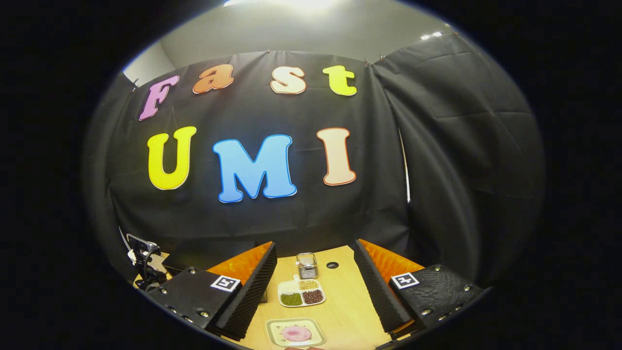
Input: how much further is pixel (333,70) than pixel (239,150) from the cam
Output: approximately 133 mm
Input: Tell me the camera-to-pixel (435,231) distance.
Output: approximately 577 mm
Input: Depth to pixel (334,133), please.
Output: approximately 713 mm
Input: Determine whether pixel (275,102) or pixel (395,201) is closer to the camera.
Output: pixel (275,102)
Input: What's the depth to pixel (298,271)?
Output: approximately 522 mm
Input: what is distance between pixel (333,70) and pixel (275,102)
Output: approximately 461 mm
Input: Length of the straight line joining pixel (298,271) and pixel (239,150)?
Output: approximately 607 mm
